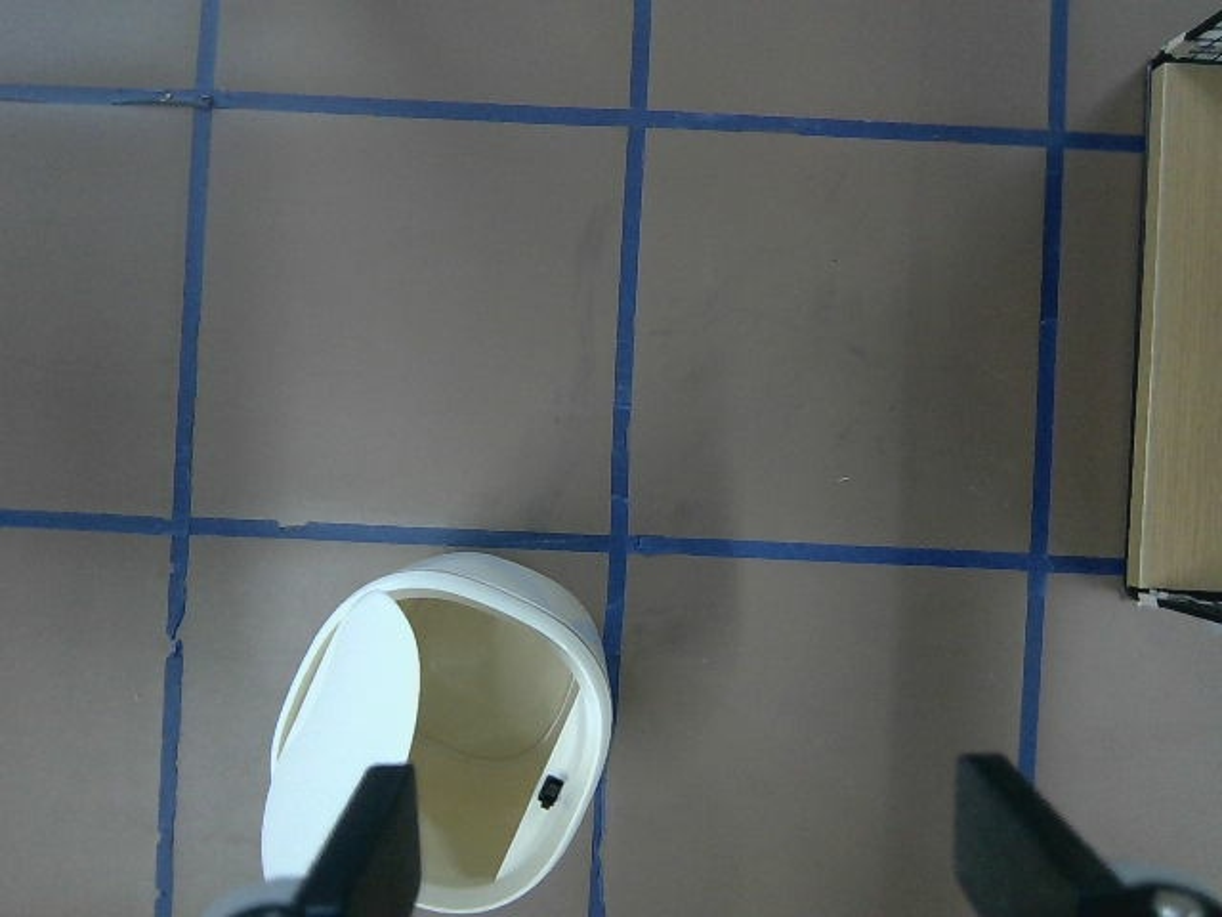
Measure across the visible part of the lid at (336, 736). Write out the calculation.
Physical size ≈ 5.5 cm
Edge pixels: (284, 726), (410, 751)
Apparent size = √((410 - 284)² + (751 - 726)²) = 128 px
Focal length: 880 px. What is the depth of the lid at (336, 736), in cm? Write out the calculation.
Depth = focal length · physical size / apparent size = 880 · 5.5 / 128 = 37.8 cm
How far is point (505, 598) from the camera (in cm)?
36.3
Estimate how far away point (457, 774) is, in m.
0.476
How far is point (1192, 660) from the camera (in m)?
0.498
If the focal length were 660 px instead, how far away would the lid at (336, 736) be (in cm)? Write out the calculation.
Depth = focal length · physical size / apparent size = 660 · 5.5 / 128 = 28.4 cm
